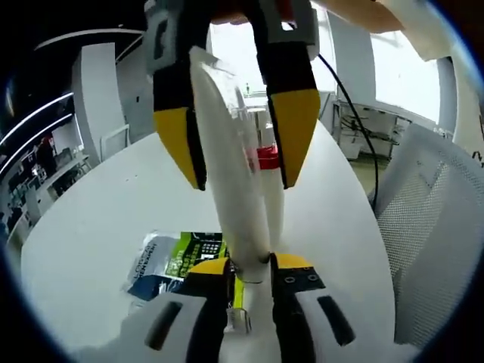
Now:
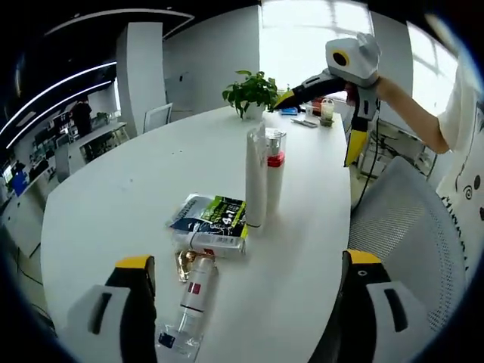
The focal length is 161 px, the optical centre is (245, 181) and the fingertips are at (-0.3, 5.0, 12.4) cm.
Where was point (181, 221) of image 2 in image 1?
[140, 281]
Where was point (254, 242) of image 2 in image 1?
[257, 305]
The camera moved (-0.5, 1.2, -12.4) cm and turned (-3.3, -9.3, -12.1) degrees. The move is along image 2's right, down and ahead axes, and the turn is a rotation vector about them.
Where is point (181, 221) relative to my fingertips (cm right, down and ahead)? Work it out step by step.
In image 1: (140, 281)
Lens distortion: too large to triangulate
Depth ≈ 29.4 cm
Right of the camera ≈ -12.8 cm
Down from the camera ≈ 7.9 cm
From the fingertips = (right, down, depth) - fingertips = (-12.8, 7.9, 29.4) - (-0.3, 5.0, 12.4) = (-12.5, 2.9, 17.0) cm
Between the fingers? no
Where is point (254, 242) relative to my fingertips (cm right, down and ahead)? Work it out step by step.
In image 1: (257, 305)
Lens distortion: too large to triangulate
Depth ≈ 25.9 cm
Right of the camera ≈ 1.5 cm
Down from the camera ≈ 10.4 cm
From the fingertips = (right, down, depth) - fingertips = (1.5, 10.4, 25.9) - (-0.3, 5.0, 12.4) = (1.8, 5.4, 13.5) cm
Between the fingers? no
